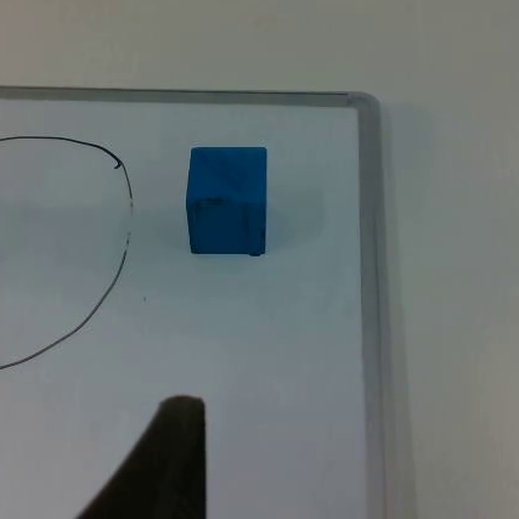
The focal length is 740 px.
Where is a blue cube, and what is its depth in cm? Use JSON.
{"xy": [229, 178], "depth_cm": 45.9}
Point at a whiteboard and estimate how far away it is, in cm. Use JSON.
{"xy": [1, 244], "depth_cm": 49.9}
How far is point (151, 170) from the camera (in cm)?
54.1
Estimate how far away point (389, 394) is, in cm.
41.4
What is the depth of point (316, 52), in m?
0.633
